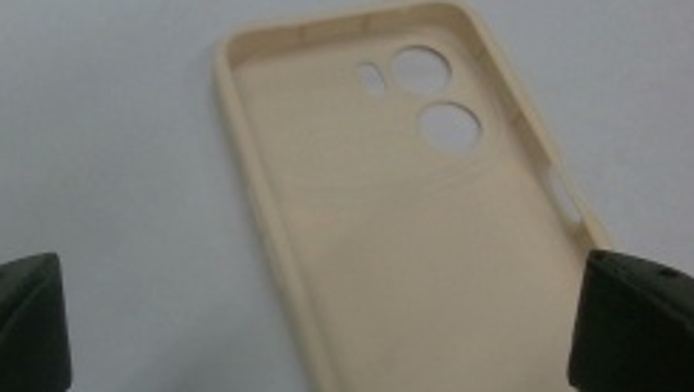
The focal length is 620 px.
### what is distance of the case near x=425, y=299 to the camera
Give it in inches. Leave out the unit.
6

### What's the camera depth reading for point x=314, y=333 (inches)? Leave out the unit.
6

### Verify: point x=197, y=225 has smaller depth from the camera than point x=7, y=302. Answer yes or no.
no

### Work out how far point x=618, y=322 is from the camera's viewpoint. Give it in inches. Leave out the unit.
4

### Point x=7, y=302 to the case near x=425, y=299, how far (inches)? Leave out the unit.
4

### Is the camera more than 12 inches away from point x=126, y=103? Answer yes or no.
no

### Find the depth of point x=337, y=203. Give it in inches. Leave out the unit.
6

